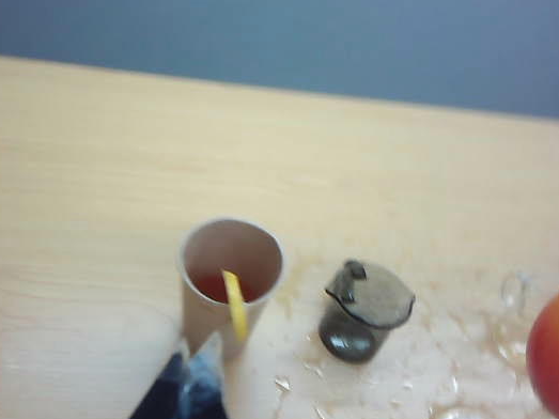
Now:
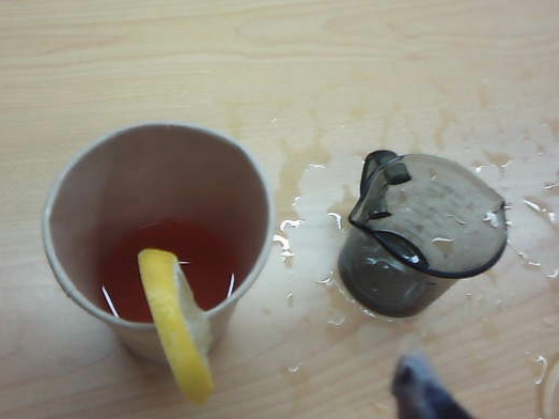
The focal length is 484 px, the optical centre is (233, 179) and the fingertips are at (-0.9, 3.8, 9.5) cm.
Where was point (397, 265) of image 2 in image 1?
[350, 321]
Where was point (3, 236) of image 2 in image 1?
[124, 271]
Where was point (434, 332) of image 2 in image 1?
[372, 377]
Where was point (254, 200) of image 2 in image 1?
[275, 265]
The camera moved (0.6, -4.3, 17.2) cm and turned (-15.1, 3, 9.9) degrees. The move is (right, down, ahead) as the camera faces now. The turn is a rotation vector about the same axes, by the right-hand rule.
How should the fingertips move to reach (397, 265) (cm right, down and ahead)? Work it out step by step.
Match in image 1: (350, 321)
Lens distortion: small
With the camera's turn undone = (350, 321) rotated by (15.1, -3, -9.9) degrees = (331, 171)
Disparity in y = 171 - 265 = -94 px
Pixels from centre = 171 - 179 = -8 px
Depth = (focal length · move down - pixels from centre · move ahead) / disparity = (484 · (-4.3) - (-8) · 17.2) / (-94) = (-2081.2 - (-137.6)) / (-94) = -1943.6 / (-94) = 20.7 cm
Right of the camera = (x - centre x) · depth / focal length = (397 - 233) · 20.7 / 484 = 7.0 cm
Down from the camera = (y - centre y) · depth / focal length = (265 - 179) · 20.7 / 484 = 3.7 cm
From the fingertips = (right, down, depth) - fingertips = (7.0, 3.7, 20.7) - (-0.9, 3.8, 9.5) = (7.9, -0.1, 11.2) cm
If I closed now, would that point be between the fingertips? no
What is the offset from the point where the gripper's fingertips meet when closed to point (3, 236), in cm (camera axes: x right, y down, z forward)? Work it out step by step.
Match in image 1: (124, 271)
Lens distortion: small
With the camera's turn undone = (124, 271) rotated by (15.1, -3, -9.9) degrees = (106, 163)
Disparity in x = 106 - 3 = 103 px
Pixels from centre = 106 - 233 = -127 px
Depth = (focal length · move right - pixels from centre · move ahead) / disparity = (484 · 0.6 - (-127) · 17.2) / 103 = (290.4 - (-2184.4)) / 103 = 2474.8 / 103 = 24.0 cm
Right of the camera = (x - centre x) · depth / focal length = (3 - 233) · 24.0 / 484 = -11.4 cm
Down from the camera = (y - centre y) · depth / focal length = (236 - 179) · 24.0 / 484 = 2.8 cm
From the fingertips = (right, down, depth) - fingertips = (-11.4, 2.8, 24.0) - (-0.9, 3.8, 9.5) = (-10.5, -1.0, 14.5) cm
If I closed now, would that point be between the fingertips? no
